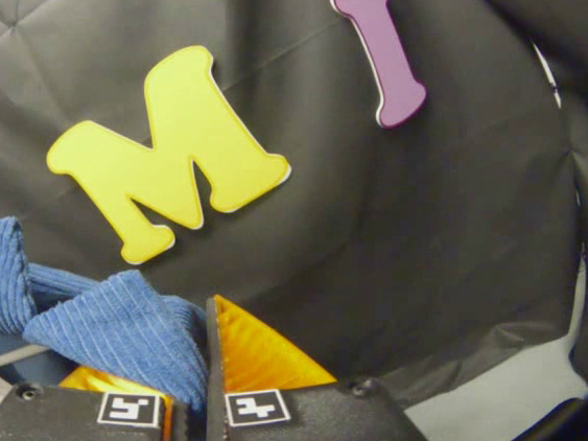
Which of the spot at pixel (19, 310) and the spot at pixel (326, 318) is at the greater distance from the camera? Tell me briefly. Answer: I think the spot at pixel (326, 318).
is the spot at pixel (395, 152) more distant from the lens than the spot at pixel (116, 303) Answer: yes
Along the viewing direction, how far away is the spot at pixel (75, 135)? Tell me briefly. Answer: About 45.3 cm.
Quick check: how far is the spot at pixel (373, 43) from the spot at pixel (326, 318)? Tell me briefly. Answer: I'd say 63.0 cm.
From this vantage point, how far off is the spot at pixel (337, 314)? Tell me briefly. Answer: The camera is 72.0 cm from the spot at pixel (337, 314).
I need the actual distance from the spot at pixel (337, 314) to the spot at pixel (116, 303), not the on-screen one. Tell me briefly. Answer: Estimated: 67.0 cm.
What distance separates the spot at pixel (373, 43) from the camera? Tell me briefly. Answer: I'd estimate 53.2 cm.
